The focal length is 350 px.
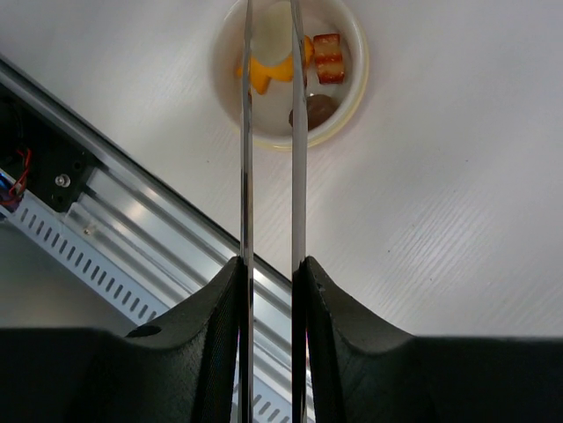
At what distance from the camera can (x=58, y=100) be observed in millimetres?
337

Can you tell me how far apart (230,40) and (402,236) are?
0.205 meters

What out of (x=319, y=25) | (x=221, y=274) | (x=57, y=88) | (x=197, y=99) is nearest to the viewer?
(x=221, y=274)

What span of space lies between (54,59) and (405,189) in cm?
35.1

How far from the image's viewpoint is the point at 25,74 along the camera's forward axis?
33.9 cm

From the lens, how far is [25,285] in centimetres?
37.5

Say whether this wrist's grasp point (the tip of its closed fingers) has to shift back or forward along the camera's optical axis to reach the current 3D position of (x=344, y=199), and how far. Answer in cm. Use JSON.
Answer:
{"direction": "forward", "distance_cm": 14.5}

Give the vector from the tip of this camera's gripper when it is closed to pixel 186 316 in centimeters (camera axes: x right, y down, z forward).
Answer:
(-1.9, 0.5, -6.6)

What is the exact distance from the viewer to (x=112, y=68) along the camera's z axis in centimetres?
32.0

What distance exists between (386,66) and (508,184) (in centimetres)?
13.3

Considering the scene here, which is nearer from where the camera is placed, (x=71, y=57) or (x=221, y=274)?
(x=221, y=274)

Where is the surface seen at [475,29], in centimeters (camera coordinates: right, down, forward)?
(14.6, -13.8, 25.5)

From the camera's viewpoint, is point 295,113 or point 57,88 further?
point 57,88

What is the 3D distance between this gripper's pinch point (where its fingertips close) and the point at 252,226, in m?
0.166

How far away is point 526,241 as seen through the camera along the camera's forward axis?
0.269m

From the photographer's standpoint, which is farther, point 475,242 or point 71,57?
point 71,57

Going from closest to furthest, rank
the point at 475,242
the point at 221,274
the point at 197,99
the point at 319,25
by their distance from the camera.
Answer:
the point at 221,274, the point at 319,25, the point at 475,242, the point at 197,99

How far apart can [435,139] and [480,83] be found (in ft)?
0.170

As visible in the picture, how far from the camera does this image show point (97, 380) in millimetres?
33

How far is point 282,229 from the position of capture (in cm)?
30.9

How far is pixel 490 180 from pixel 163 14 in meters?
0.310

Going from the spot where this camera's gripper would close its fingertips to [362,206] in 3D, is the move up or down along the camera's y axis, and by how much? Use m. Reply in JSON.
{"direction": "up", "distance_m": 0.027}

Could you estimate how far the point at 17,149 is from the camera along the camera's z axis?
33.3 cm

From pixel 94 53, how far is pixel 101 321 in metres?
0.268

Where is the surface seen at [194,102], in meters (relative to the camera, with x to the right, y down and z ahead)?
(-0.078, -0.100, 0.308)

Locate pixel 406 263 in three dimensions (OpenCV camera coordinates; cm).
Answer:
(10.6, 4.2, 29.1)

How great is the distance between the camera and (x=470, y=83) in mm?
261
